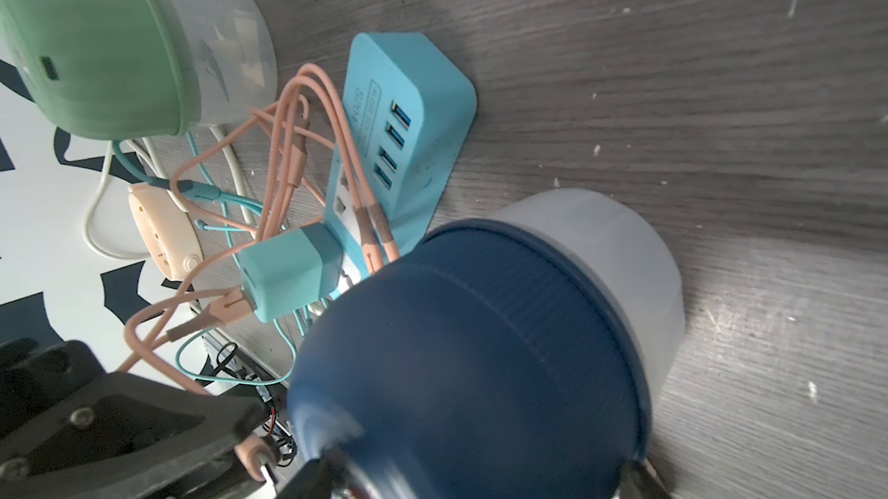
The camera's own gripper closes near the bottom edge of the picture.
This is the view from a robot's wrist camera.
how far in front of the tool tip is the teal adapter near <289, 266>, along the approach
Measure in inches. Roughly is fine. In the pointing direction, the distance still to close between the jaws and the teal adapter near <289, 266> is 5 in.
